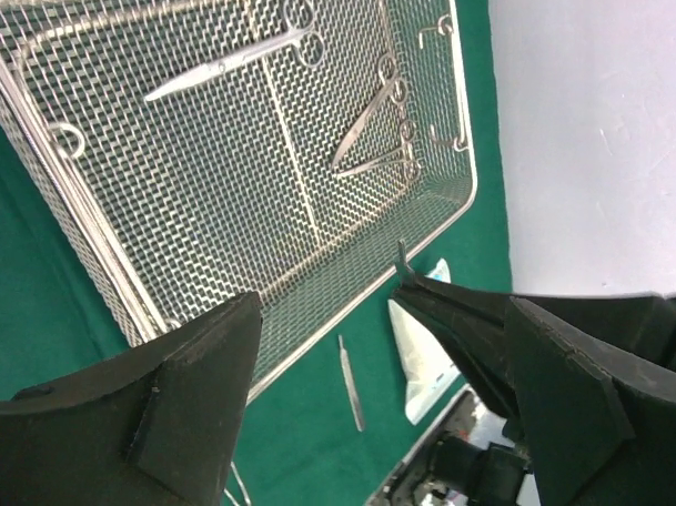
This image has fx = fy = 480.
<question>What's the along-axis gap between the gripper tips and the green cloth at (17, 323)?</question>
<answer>50 millimeters</answer>
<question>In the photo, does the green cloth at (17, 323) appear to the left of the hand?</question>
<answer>yes</answer>
